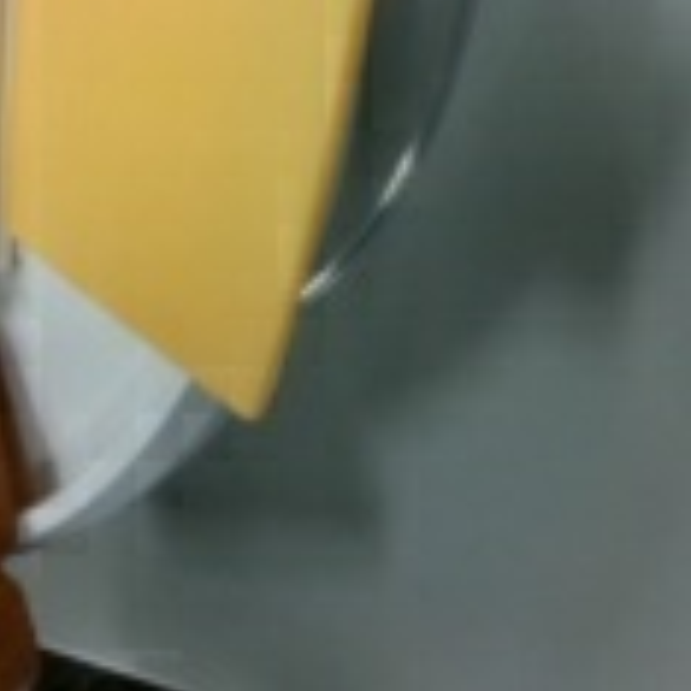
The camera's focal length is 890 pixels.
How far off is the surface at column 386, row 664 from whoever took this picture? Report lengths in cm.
It's roughly 26.5 cm from the lens.

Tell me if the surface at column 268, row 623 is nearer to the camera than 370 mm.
yes

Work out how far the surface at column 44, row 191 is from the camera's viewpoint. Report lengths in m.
I'd estimate 0.151 m.

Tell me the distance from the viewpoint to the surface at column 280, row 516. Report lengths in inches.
It's about 10.7 in away.

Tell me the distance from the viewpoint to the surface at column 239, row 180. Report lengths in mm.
Close to 122 mm.

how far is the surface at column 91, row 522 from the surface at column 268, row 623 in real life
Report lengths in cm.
Roughly 12.2 cm in a straight line.

